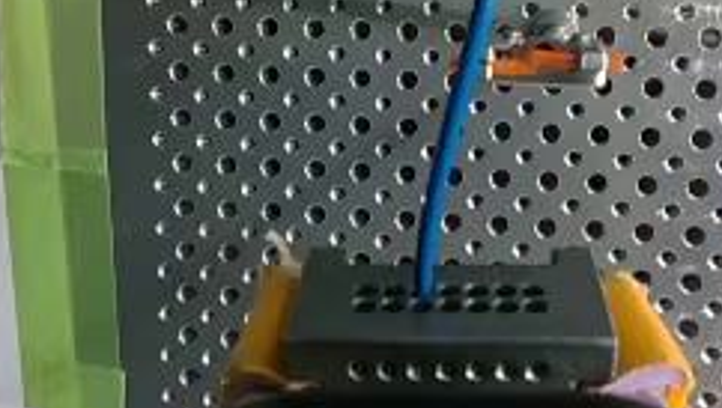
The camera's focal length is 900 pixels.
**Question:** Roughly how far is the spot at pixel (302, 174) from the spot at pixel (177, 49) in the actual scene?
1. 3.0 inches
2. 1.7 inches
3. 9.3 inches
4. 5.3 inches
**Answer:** 1. 3.0 inches

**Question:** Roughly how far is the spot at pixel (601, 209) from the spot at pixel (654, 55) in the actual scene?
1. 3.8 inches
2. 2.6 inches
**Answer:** 2. 2.6 inches

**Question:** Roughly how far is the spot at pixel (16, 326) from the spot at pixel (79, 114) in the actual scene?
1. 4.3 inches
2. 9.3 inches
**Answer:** 1. 4.3 inches

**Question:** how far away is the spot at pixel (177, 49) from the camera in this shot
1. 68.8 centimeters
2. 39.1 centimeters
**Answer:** 2. 39.1 centimeters

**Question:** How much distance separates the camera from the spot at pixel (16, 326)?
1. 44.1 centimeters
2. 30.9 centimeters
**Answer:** 1. 44.1 centimeters

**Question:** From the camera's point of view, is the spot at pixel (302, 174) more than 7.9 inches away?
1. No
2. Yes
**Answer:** 2. Yes

